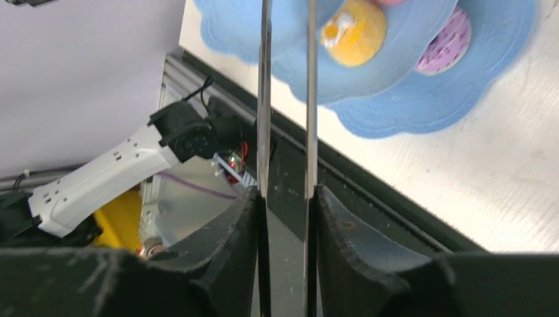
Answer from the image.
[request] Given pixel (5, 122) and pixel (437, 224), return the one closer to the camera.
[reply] Pixel (437, 224)
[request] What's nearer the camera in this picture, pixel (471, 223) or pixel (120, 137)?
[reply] Pixel (471, 223)
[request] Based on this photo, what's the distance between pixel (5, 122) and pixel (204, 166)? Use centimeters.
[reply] 37.2 centimeters
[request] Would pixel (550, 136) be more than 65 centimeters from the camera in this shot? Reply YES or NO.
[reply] NO
